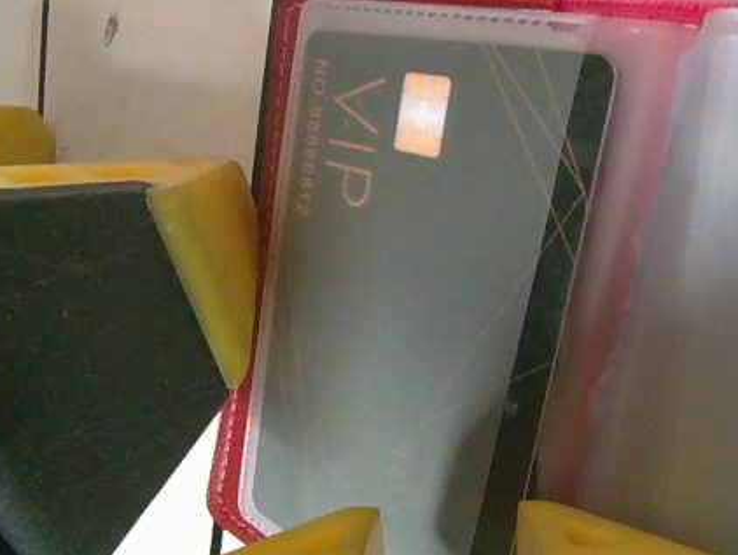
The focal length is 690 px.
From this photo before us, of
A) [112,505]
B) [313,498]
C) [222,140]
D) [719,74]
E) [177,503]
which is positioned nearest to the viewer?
[719,74]

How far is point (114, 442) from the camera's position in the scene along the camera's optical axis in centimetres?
9.6

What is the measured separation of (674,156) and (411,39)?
41 millimetres

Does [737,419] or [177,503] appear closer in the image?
[737,419]

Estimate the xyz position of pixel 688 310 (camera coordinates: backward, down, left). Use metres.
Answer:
(-0.076, 0.004, -0.037)

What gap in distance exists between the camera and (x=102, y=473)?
96 mm

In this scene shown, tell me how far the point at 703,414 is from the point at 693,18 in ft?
0.148

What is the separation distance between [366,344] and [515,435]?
0.028m

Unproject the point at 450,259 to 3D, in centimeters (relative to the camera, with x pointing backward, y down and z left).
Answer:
(-9.5, -0.2, -1.1)

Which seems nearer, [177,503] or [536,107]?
[536,107]

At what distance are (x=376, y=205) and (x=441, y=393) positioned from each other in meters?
0.029

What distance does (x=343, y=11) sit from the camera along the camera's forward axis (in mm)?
106

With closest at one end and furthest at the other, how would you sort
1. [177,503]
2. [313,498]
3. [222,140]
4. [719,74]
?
[719,74] < [313,498] < [222,140] < [177,503]

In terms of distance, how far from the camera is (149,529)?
17.6cm

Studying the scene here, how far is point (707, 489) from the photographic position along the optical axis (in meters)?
0.076

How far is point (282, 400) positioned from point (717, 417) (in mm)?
73

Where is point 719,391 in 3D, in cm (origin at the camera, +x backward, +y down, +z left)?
(-7.4, 1.3, -4.0)

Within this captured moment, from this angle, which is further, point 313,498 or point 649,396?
point 313,498

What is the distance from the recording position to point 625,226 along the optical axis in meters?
0.080

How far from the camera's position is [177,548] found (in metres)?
0.167

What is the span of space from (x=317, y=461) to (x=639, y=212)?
6.8 cm

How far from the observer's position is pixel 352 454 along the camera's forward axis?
111 millimetres

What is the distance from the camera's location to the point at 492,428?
0.092 meters
